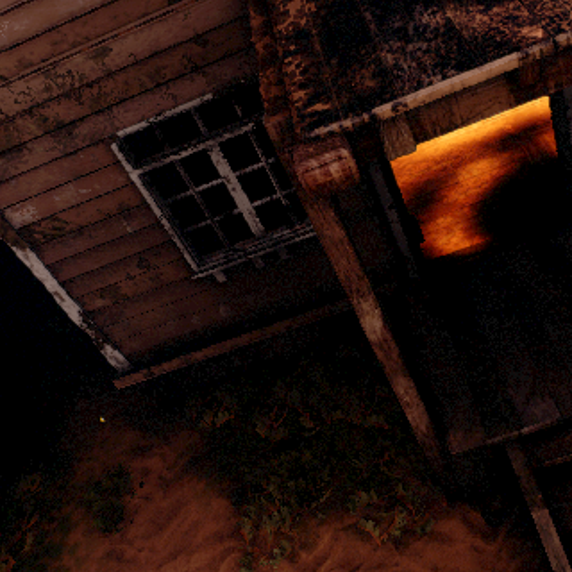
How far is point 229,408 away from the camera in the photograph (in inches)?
248

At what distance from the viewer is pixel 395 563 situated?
14.8ft

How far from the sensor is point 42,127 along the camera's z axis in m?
4.51

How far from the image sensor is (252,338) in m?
5.88

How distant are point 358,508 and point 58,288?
10.9 feet

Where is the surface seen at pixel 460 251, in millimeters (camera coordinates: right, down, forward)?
(1691, -355, 5378)

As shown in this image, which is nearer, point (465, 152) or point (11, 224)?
point (11, 224)

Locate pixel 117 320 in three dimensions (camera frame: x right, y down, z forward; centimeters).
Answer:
(-163, 31, 579)

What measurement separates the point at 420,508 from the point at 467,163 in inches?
150

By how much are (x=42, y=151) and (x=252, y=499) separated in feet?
11.5

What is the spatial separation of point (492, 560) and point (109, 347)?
13.0 ft

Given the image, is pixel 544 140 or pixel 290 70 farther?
pixel 544 140

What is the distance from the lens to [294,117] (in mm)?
2411

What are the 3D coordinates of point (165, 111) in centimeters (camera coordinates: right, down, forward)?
(-92, -137, 442)

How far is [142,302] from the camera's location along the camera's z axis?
567 centimetres

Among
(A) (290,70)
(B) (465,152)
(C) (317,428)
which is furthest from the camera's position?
(B) (465,152)

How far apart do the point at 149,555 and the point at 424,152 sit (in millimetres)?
5282

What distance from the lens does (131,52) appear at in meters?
4.14

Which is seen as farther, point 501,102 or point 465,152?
point 465,152

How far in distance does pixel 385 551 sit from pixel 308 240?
8.62ft

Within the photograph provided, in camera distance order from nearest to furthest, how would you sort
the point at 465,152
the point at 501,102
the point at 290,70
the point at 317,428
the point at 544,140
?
the point at 501,102
the point at 290,70
the point at 317,428
the point at 544,140
the point at 465,152

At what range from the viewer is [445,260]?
5.37m

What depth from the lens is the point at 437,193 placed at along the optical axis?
6284 mm
